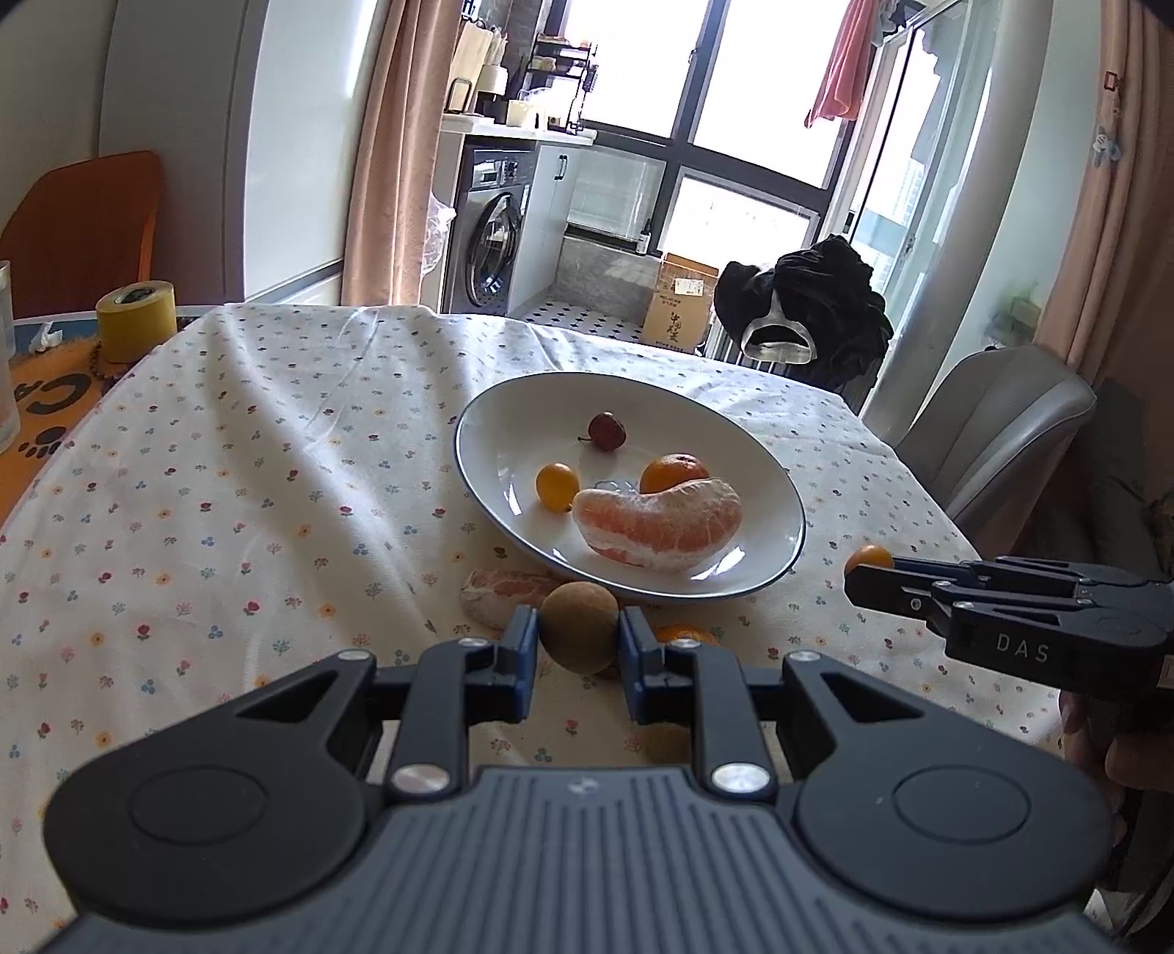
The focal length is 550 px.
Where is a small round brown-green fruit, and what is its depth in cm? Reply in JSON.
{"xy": [580, 614], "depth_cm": 14.0}
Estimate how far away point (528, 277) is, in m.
2.354
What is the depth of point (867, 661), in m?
0.269
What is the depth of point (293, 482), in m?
0.266
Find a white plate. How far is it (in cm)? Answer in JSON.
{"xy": [523, 425], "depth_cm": 33.9}
